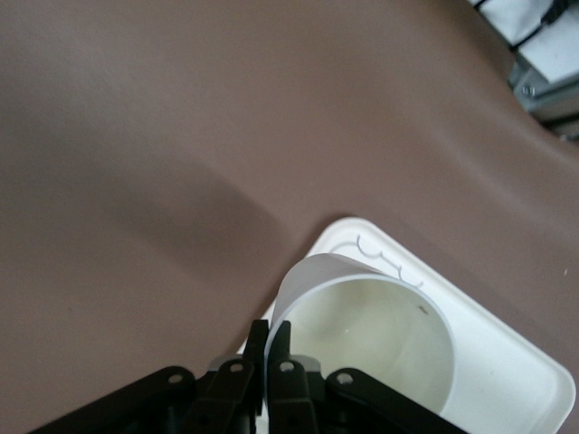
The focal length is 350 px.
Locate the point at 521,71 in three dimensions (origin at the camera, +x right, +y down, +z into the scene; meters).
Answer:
(0.219, -0.142, 0.331)

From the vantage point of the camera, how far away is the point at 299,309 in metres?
0.214

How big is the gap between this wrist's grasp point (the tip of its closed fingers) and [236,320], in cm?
14.9

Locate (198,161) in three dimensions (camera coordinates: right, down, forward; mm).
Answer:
(-79, -50, 296)

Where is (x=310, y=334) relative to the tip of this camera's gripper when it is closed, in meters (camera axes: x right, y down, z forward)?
(0.021, 0.007, 0.047)

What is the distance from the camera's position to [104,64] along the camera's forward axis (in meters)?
0.284

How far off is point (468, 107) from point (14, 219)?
1.328 ft

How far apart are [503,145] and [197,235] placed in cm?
29.6

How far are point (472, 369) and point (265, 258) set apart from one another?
0.229m

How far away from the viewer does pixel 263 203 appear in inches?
12.00

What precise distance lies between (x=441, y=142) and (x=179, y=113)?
235 millimetres

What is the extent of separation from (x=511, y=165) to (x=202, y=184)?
0.290 metres

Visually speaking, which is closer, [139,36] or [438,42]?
[139,36]

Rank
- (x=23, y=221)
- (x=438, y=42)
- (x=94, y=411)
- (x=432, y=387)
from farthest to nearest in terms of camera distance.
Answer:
(x=438, y=42)
(x=23, y=221)
(x=432, y=387)
(x=94, y=411)

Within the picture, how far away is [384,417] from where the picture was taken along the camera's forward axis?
9.5 centimetres

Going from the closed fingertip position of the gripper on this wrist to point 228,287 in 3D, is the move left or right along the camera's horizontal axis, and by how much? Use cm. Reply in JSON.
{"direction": "left", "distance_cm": 4.5}

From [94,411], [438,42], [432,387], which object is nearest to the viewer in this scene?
[94,411]

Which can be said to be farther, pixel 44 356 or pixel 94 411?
pixel 44 356

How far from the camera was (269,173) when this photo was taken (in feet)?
0.998

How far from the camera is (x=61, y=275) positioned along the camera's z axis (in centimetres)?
28.6

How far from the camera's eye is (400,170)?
0.319 meters

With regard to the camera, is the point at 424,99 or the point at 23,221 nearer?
the point at 23,221

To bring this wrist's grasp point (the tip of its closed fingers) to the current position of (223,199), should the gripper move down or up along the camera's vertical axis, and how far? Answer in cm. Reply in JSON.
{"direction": "up", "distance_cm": 8.1}

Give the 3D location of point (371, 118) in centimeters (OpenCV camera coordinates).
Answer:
(7.1, -9.2, 31.4)

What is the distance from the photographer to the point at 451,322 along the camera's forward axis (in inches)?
12.97

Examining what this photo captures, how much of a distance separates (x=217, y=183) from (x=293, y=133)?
0.079 meters

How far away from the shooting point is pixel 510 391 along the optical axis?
0.343 metres
